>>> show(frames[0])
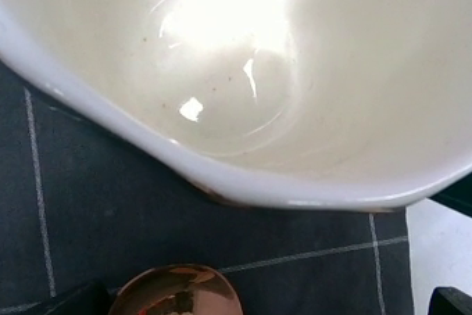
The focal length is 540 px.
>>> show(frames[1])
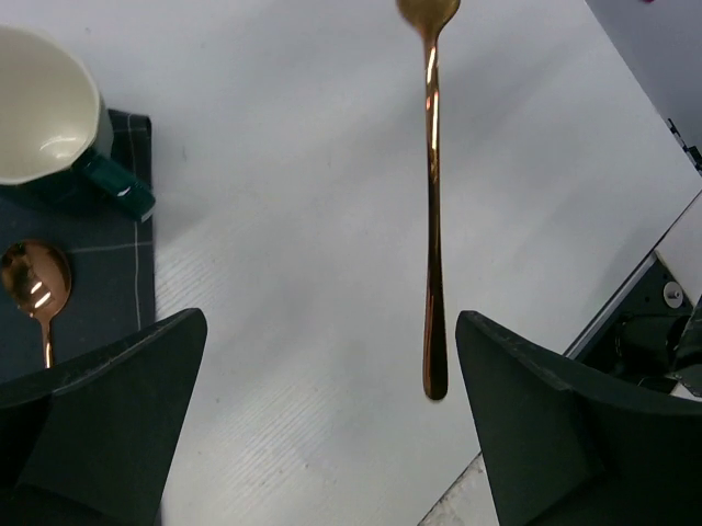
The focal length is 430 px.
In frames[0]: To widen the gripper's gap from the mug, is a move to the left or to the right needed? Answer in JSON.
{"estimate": "left"}

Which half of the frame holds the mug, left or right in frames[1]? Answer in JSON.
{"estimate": "left"}

